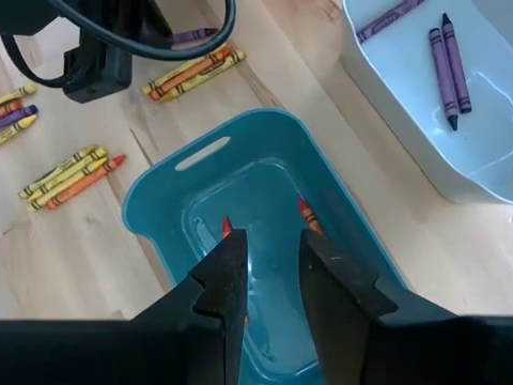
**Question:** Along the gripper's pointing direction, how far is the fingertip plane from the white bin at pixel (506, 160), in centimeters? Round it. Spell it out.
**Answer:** eighteen centimetres

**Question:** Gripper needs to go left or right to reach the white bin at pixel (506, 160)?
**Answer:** right

